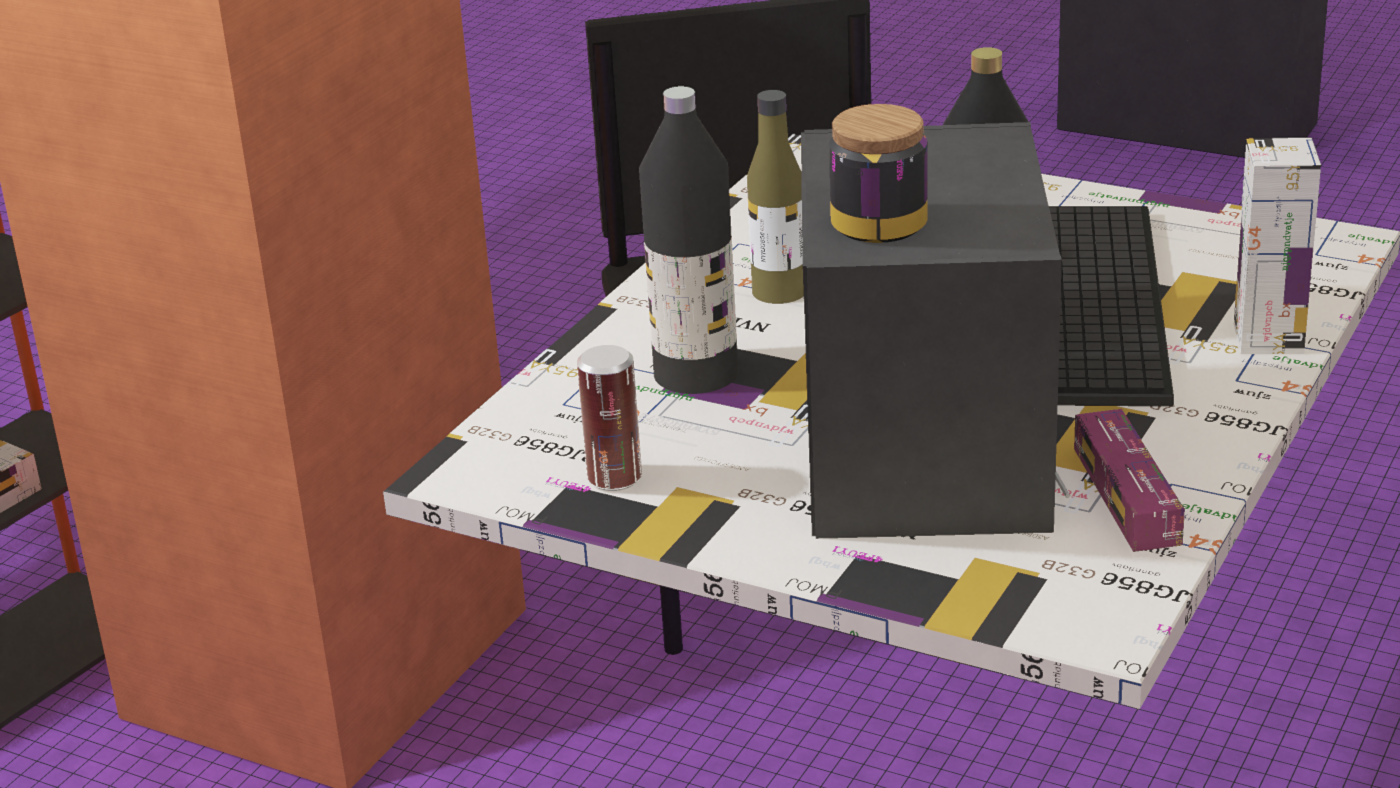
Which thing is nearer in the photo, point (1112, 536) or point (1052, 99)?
point (1112, 536)

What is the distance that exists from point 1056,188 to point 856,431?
0.784m

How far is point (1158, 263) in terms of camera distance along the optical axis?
256.3 cm

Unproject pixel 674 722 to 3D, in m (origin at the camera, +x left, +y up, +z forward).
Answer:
(0.036, -0.469, 3.319)

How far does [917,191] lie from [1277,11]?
2.913 m

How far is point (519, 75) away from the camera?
548.2 cm

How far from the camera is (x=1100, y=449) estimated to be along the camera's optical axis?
2.156 metres

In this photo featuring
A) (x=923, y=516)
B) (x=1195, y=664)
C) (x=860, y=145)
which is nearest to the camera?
(x=860, y=145)

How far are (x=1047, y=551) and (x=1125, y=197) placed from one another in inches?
29.52

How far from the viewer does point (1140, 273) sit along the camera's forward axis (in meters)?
2.507

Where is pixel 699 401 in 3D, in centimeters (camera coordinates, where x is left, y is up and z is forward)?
(0.1, -0.8, 235.2)

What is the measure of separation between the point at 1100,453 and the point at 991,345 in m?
0.202

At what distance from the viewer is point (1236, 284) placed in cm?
240.8

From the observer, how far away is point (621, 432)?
7.148 ft

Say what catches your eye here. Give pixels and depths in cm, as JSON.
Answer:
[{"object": "bottle", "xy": [775, 207], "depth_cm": 246.8}, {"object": "box", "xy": [1129, 480], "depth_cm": 210.7}]

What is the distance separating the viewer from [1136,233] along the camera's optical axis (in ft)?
8.502

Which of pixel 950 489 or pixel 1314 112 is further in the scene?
pixel 1314 112

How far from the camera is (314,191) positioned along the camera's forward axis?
9.441 ft
